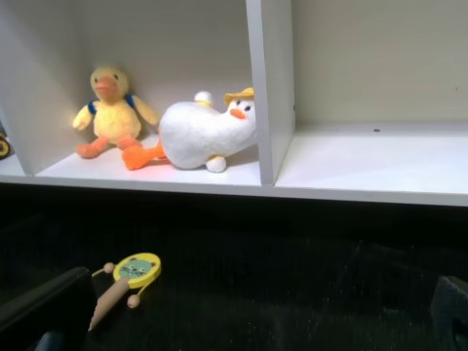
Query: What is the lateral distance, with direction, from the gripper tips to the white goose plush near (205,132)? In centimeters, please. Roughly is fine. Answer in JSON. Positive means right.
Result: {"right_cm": -5}
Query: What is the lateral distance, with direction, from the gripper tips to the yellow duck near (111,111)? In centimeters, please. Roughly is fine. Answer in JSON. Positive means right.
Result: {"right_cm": -20}
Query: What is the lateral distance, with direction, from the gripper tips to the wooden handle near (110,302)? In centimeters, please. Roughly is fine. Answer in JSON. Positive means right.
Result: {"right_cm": -13}
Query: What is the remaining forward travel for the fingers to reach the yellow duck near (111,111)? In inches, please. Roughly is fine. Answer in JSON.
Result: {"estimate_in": 14}
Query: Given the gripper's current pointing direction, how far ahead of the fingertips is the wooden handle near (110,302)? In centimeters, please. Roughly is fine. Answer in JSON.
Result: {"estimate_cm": 13}
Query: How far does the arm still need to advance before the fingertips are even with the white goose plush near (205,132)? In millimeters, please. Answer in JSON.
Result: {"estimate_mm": 251}
